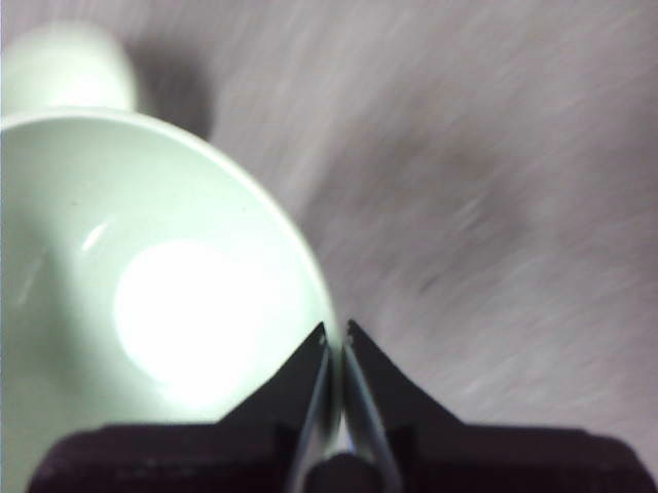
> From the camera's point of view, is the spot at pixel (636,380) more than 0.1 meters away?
yes
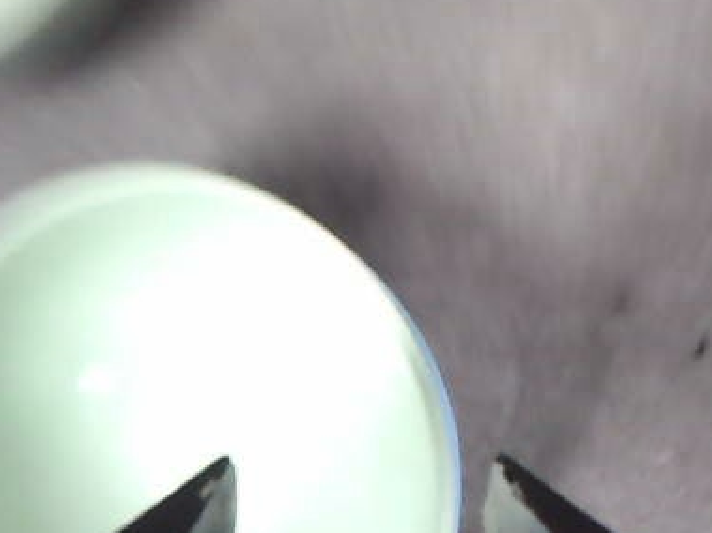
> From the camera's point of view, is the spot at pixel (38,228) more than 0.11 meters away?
yes
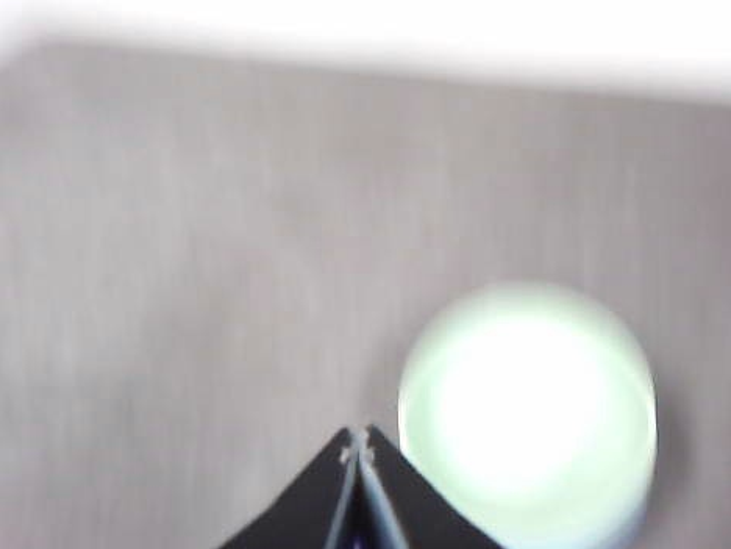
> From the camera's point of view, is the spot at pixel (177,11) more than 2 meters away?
no
